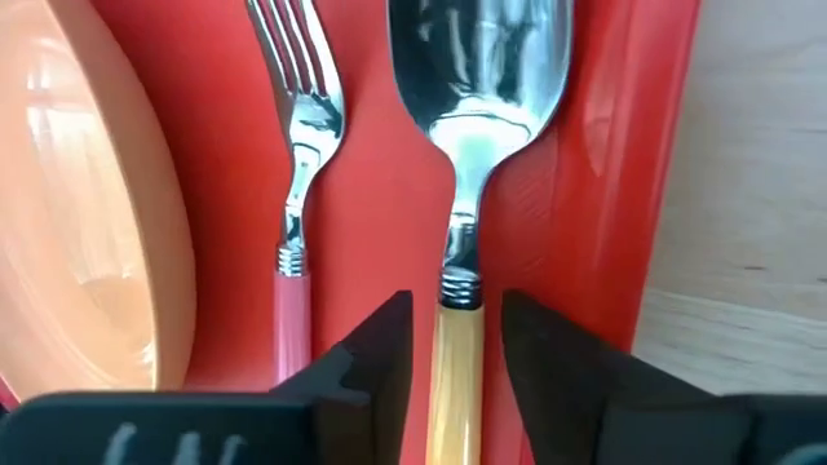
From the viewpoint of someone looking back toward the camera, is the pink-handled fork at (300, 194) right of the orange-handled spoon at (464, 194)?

yes

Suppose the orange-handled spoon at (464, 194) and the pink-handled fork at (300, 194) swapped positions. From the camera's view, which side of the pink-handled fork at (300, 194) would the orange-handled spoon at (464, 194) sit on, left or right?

left

